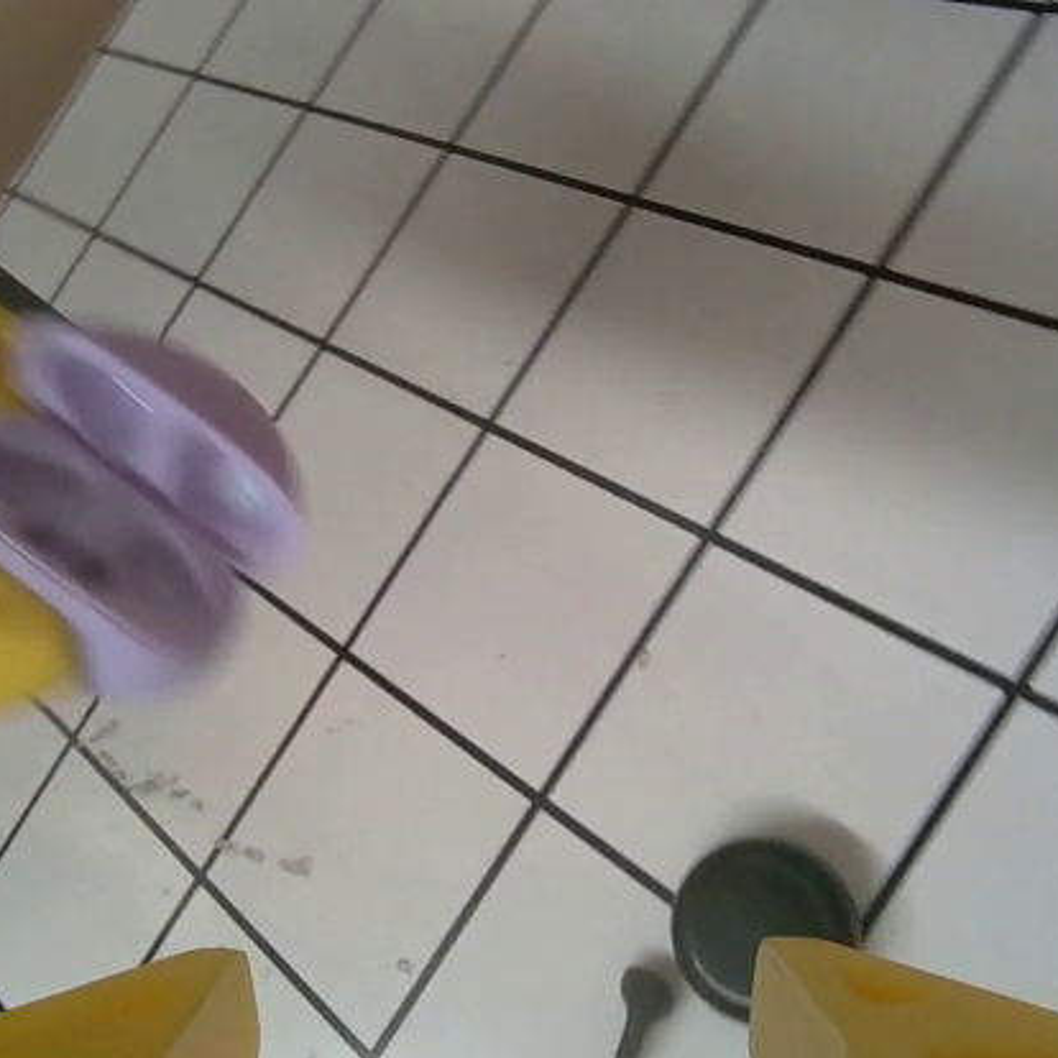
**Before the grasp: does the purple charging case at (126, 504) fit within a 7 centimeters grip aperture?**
yes

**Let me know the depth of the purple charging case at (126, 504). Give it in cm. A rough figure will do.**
14

